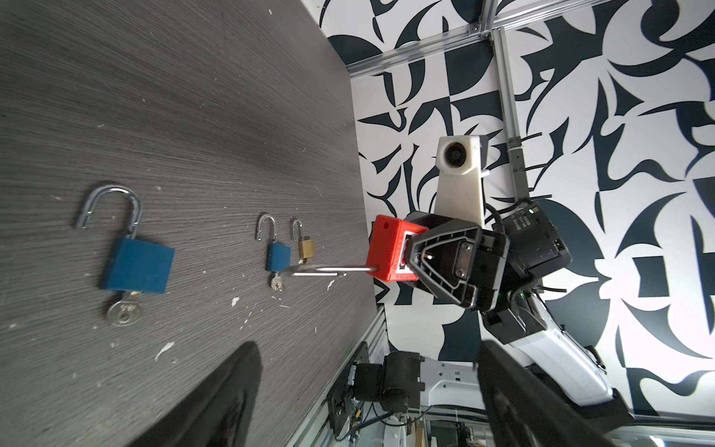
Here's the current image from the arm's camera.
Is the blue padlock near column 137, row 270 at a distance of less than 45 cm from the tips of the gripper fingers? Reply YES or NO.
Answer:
YES
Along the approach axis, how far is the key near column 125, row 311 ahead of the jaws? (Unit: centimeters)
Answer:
Close to 7.2 cm.
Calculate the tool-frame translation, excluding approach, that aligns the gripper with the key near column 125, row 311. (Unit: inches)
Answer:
To center the key near column 125, row 311 on the tool axis, the gripper moves 6.8 in to the left and 2.0 in down.
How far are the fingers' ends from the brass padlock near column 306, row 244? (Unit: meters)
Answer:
Close to 0.341 m.
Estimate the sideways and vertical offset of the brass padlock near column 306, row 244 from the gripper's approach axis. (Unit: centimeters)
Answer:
It's 9.6 cm to the left and 14.4 cm down.
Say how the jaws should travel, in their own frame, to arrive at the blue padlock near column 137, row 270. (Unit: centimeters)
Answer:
In the gripper frame, the offset from the fingertips to the blue padlock near column 137, row 270 is 16.7 cm to the left, 3.0 cm down and 8.8 cm forward.
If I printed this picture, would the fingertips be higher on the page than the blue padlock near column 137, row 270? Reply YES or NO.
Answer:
NO.
